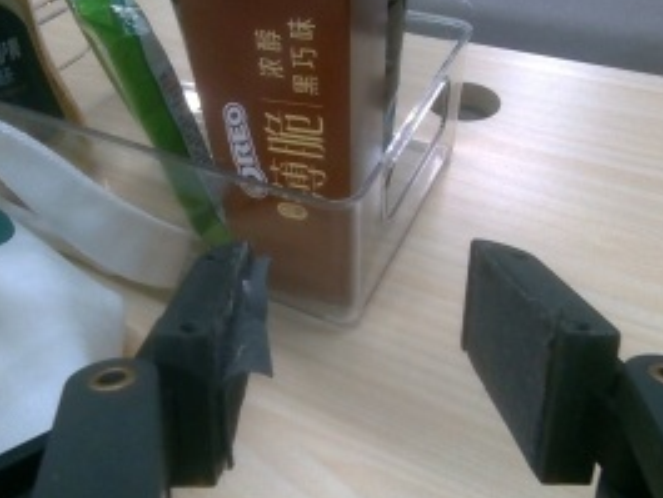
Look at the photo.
Q: camera to the spot at pixel <131, 294> distance pls
(Unit: cm)
A: 26.6 cm
Q: camera to the spot at pixel <631, 61> distance pls
(Unit: cm)
A: 166.7 cm
Q: camera to the spot at pixel <246, 496> distance pls
(Unit: cm)
A: 19.9 cm
Q: camera to the spot at pixel <446, 101> distance pls
(Unit: cm)
A: 27.7 cm
Q: camera to the spot at pixel <396, 296> distance pls
(Unit: cm)
A: 26.0 cm
Q: camera to the spot at pixel <66, 61> distance pls
(Unit: cm)
A: 37.8 cm
